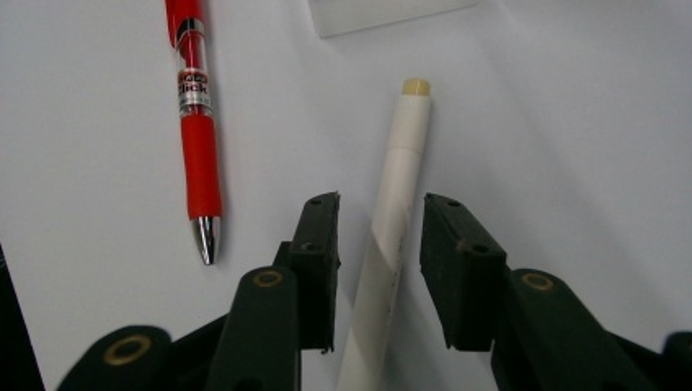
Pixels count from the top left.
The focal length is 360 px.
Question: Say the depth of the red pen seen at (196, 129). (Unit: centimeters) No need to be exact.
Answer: 13 centimeters

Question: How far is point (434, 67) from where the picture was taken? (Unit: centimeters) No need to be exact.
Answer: 14 centimeters

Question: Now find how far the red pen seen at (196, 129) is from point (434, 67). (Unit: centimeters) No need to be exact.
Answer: 9 centimeters

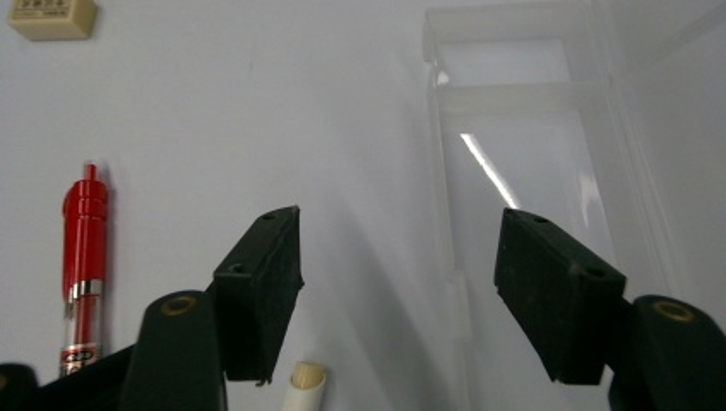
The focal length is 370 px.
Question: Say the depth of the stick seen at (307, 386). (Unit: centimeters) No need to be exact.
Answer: 13 centimeters

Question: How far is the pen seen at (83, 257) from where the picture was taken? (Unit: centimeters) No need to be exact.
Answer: 14 centimeters

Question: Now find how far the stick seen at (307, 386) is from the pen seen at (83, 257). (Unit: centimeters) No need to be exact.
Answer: 10 centimeters

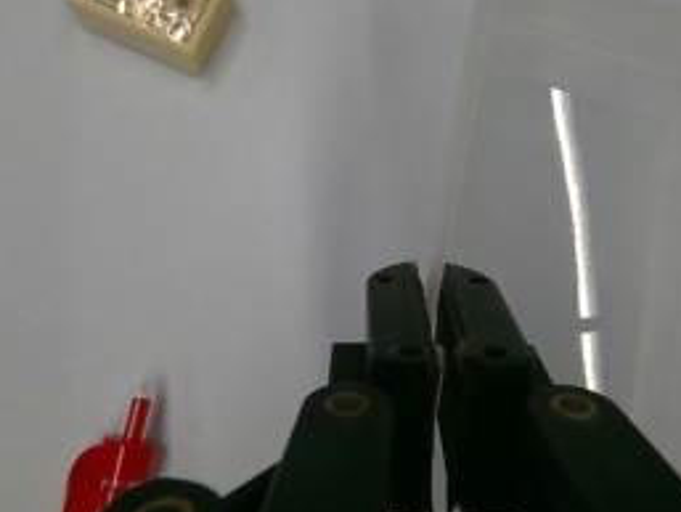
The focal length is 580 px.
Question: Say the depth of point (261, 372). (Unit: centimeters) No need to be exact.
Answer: 14 centimeters

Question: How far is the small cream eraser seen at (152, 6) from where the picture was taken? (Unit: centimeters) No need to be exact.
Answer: 14 centimeters

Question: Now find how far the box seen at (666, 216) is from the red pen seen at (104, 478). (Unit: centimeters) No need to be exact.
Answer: 15 centimeters

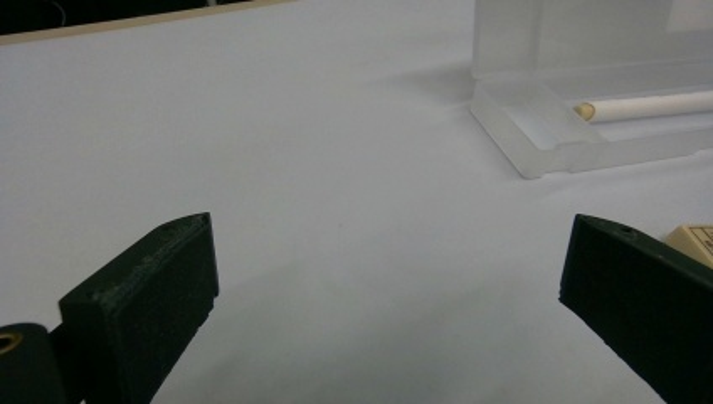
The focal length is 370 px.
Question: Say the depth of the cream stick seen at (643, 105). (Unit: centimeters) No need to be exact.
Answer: 23 centimeters

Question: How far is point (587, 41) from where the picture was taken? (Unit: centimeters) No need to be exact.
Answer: 24 centimeters

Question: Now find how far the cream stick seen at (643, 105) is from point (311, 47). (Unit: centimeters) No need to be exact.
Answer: 24 centimeters

